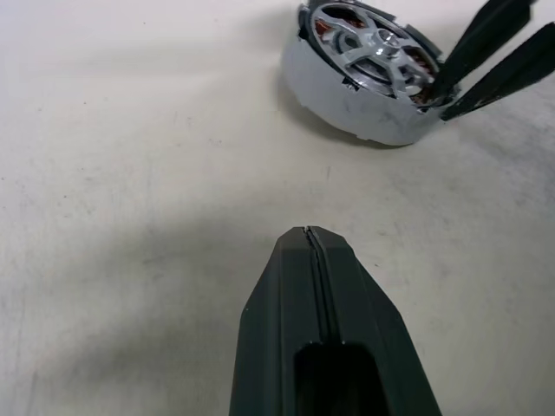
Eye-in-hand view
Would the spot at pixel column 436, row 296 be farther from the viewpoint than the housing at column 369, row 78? no
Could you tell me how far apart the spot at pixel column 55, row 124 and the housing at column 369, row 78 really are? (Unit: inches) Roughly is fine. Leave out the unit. 5
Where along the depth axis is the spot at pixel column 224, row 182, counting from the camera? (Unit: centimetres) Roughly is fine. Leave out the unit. 14
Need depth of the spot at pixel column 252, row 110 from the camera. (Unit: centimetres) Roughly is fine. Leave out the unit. 16
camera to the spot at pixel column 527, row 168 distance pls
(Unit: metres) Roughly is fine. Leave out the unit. 0.16
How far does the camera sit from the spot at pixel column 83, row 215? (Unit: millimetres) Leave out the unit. 120
